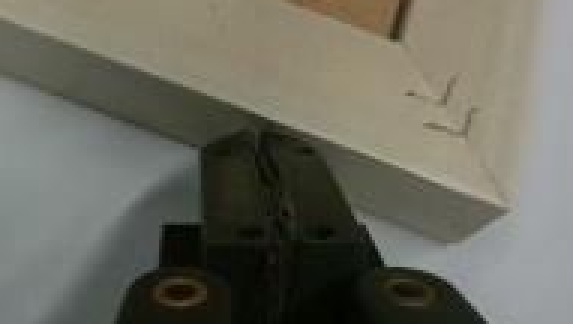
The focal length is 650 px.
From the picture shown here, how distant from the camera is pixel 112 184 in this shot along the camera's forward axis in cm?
14.5

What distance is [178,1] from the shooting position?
136 millimetres

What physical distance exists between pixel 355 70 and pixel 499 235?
56 millimetres

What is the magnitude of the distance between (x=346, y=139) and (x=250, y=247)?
0.167 ft

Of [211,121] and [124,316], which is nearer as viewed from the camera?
[124,316]

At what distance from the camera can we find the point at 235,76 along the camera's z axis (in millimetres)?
128

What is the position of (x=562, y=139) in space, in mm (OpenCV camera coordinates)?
(70, -6, 179)

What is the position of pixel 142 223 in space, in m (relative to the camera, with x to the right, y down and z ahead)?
(-0.032, 0.014, 0.140)

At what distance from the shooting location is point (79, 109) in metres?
0.150

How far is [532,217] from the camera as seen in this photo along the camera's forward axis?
168 mm

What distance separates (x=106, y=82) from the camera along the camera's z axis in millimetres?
141

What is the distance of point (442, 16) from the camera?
0.553ft

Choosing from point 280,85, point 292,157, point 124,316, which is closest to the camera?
point 124,316

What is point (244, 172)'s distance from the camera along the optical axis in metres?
0.101

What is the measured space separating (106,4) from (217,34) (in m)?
0.027

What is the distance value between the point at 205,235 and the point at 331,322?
0.019 metres

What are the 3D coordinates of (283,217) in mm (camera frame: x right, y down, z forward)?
(-1, 7, 88)

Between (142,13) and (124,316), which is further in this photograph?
(142,13)

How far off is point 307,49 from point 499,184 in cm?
4.7

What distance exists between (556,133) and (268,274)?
0.123m

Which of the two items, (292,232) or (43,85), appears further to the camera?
(43,85)

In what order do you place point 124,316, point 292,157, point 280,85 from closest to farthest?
point 124,316 → point 292,157 → point 280,85

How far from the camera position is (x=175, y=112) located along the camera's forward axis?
13.6cm
